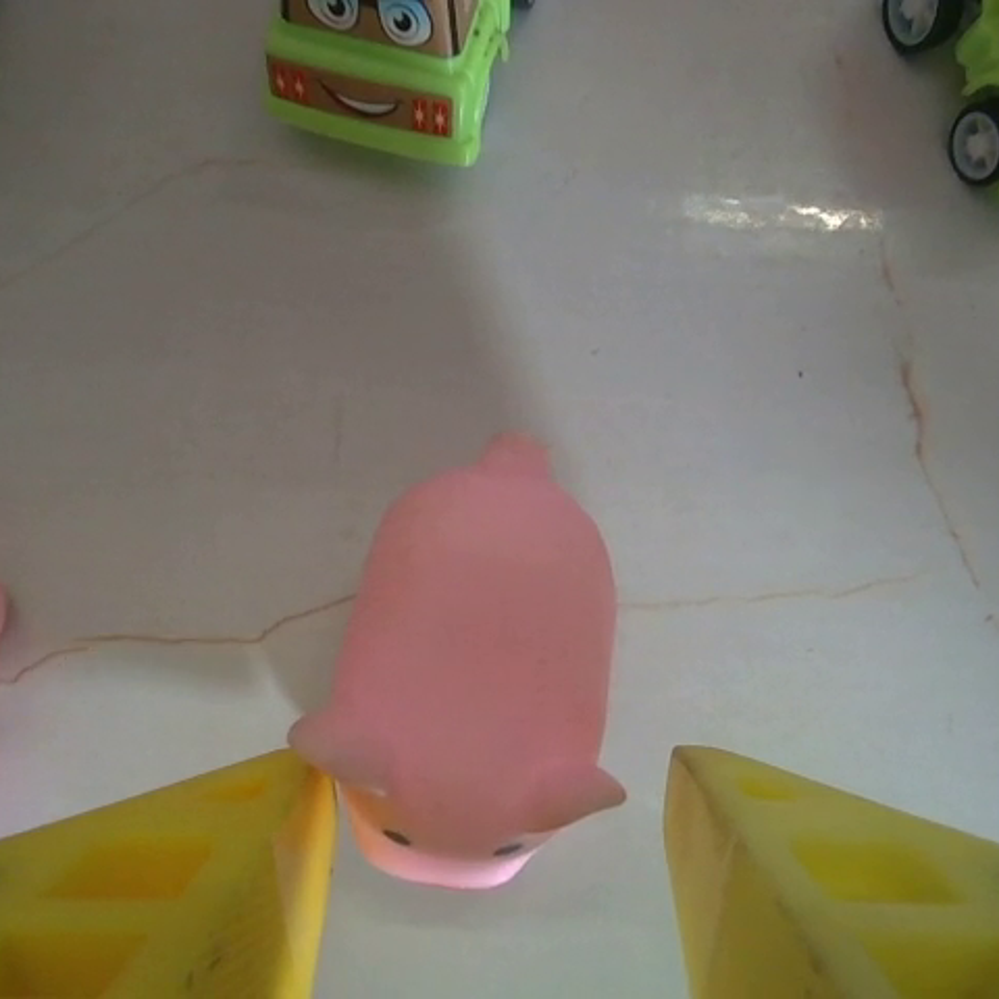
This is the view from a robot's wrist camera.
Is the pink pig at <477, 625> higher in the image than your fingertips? Yes.
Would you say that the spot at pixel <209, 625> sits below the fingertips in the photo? No.
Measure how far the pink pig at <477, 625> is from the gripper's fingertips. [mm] About 21 mm straight-line.
